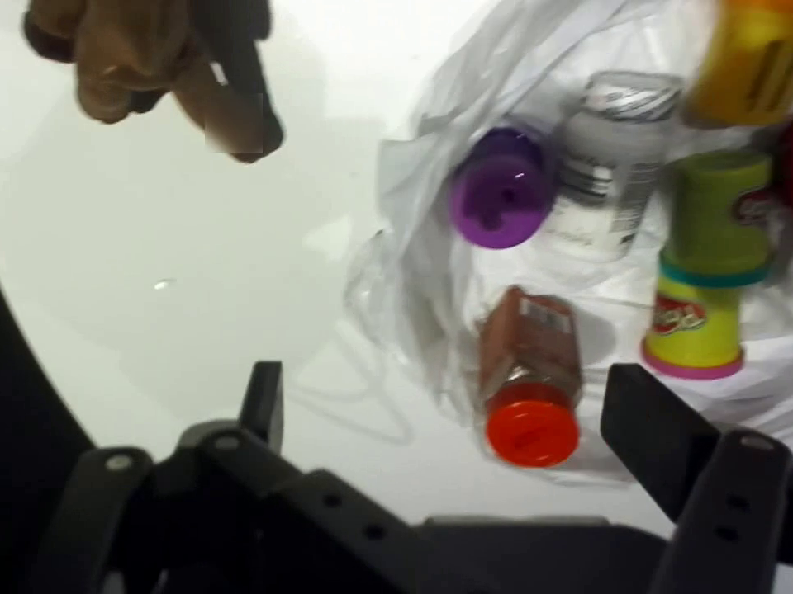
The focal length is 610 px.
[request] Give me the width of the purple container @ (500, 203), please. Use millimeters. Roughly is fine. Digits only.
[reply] 48
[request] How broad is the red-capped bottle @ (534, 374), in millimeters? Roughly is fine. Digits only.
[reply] 53
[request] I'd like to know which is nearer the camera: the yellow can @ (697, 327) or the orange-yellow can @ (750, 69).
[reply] orange-yellow can
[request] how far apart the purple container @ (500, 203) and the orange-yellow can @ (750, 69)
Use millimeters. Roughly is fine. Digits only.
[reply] 112
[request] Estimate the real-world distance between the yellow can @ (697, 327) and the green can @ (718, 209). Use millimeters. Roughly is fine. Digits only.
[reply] 65
